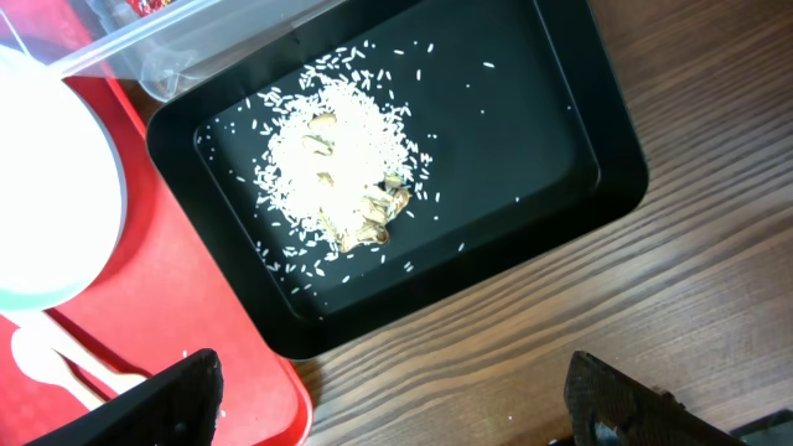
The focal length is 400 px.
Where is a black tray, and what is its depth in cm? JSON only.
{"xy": [538, 169], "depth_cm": 27.9}
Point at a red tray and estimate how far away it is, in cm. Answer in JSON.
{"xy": [157, 310], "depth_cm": 30.7}
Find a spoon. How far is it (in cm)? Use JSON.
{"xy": [42, 364], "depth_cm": 31.6}
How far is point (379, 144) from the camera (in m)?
0.273
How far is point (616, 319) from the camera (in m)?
0.304
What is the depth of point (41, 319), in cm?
30.4
